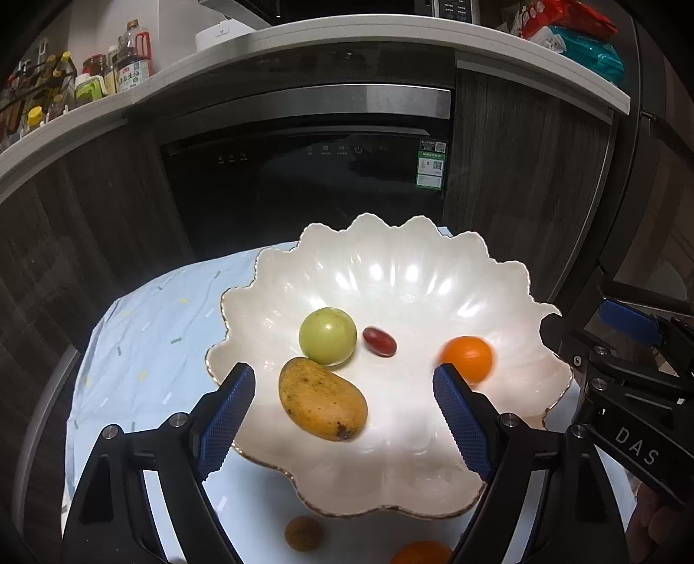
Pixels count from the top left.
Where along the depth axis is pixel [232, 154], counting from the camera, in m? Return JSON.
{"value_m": 0.421}
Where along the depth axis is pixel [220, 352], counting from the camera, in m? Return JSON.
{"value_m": 0.174}
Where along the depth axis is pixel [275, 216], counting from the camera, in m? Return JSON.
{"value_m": 0.508}
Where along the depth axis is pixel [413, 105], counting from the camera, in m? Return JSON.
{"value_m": 0.312}
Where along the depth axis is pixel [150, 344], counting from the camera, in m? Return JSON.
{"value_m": 0.248}
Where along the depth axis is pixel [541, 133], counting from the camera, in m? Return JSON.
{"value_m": 0.278}
